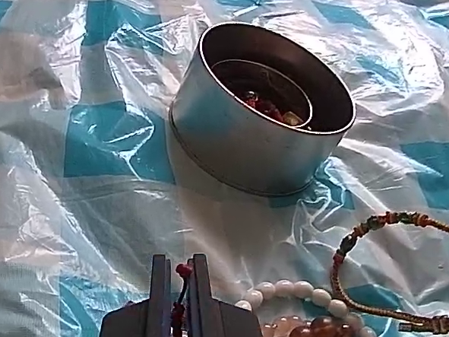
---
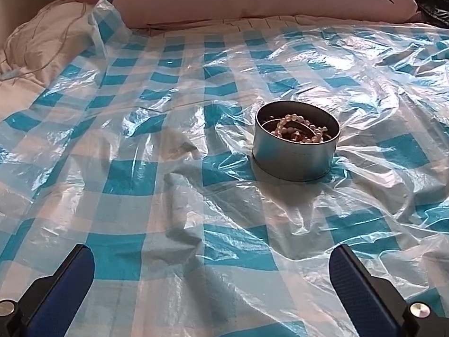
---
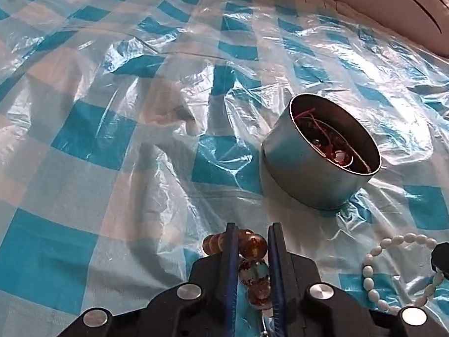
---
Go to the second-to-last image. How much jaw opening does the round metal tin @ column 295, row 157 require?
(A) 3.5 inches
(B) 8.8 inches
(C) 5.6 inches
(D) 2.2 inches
(A) 3.5 inches
